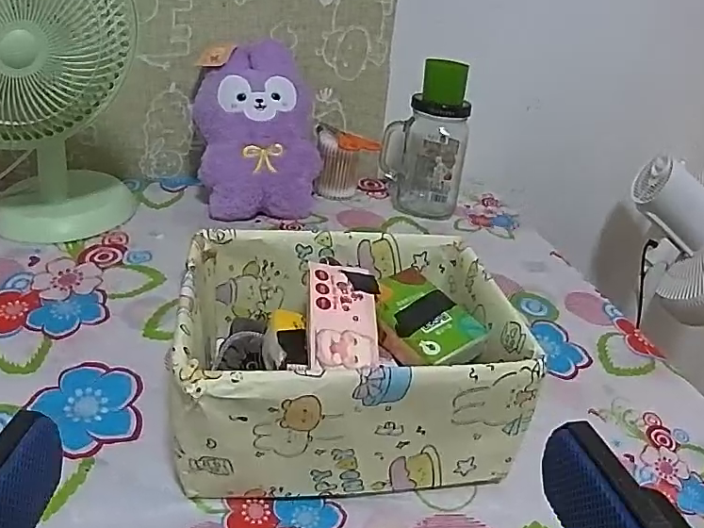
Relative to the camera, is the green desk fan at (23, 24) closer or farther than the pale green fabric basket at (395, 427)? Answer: farther
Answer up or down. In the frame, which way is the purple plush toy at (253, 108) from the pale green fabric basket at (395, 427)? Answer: up
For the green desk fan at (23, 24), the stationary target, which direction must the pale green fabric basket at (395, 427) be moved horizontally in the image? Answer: left
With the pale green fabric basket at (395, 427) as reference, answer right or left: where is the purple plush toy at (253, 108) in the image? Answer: left
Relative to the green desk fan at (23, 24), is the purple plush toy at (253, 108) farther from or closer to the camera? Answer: farther
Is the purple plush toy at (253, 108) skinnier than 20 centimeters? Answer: Yes
